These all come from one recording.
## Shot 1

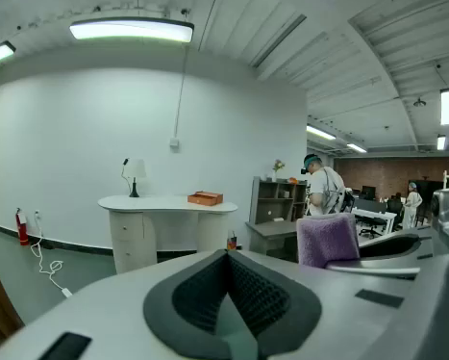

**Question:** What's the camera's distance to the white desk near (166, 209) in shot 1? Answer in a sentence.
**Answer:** The picture puts the white desk near (166, 209) in shot 1 at a depth of 1.03 metres.

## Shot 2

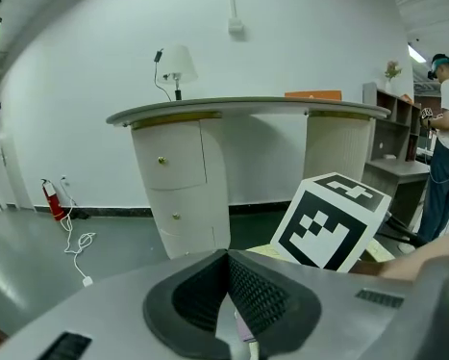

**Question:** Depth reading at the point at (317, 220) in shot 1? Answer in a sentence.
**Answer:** Seen from the camera, the point at (317, 220) in shot 1 lies at a depth of 0.12 metres.

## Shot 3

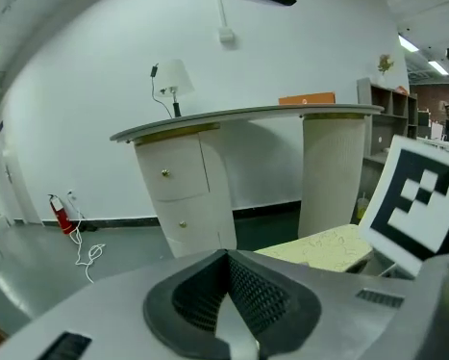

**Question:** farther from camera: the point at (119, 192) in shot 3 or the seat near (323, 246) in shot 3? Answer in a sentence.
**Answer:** Comparing how far the point at (119, 192) in shot 3 and the seat near (323, 246) in shot 3 are from the camera, the farther is the point at (119, 192) in shot 3.

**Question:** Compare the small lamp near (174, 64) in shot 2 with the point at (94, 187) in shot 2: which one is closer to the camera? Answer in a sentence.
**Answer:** When the small lamp near (174, 64) in shot 2 and the point at (94, 187) in shot 2 are compared by distance to the camera, the closer is the small lamp near (174, 64) in shot 2.

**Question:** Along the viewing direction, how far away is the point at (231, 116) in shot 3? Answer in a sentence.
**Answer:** The distance from the camera to the point at (231, 116) in shot 3 comes out to 0.42 metres.

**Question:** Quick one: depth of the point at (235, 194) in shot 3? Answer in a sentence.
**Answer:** The camera is separated from the point at (235, 194) in shot 3 by 1.09 metres.

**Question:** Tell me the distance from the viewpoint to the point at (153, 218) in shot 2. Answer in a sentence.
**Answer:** The distance from the camera to the point at (153, 218) in shot 2 is 1.16 metres.

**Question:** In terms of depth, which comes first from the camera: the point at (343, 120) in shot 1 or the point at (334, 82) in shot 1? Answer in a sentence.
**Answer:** Comparing how far the point at (343, 120) in shot 1 and the point at (334, 82) in shot 1 are from the camera, the nearer is the point at (334, 82) in shot 1.

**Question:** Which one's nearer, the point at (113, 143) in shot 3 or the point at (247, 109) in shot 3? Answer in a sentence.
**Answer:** Looking at the point at (113, 143) in shot 3 and the point at (247, 109) in shot 3, what sits nearer the lens is the point at (247, 109) in shot 3.

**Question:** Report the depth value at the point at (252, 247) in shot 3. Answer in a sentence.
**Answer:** As far as I can tell, the point at (252, 247) in shot 3 is 0.85 metres from the camera.

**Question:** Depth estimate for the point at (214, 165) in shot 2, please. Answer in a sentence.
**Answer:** As far as I can tell, the point at (214, 165) in shot 2 is 0.56 metres from the camera.

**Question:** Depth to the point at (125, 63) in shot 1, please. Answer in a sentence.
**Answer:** The depth of the point at (125, 63) in shot 1 is 1.25 metres.

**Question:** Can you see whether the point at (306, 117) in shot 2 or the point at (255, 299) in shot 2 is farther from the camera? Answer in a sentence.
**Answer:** Between the point at (306, 117) in shot 2 and the point at (255, 299) in shot 2, the greater distance from the camera belongs to the point at (306, 117) in shot 2.

